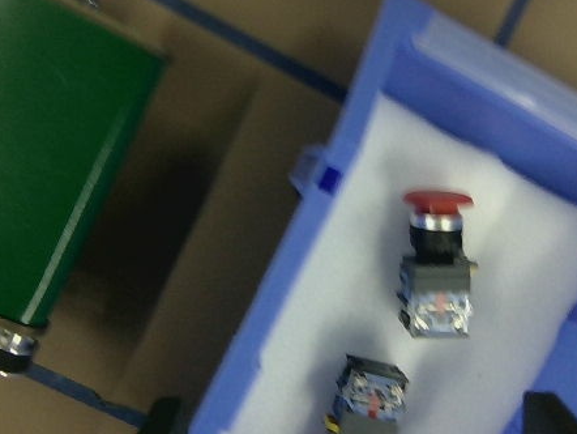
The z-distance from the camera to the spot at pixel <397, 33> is 312 millimetres.
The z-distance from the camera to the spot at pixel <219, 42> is 364 millimetres.
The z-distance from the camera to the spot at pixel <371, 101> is 274 millimetres.
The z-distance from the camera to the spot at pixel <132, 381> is 385 millimetres.
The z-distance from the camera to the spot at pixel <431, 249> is 341 millimetres.
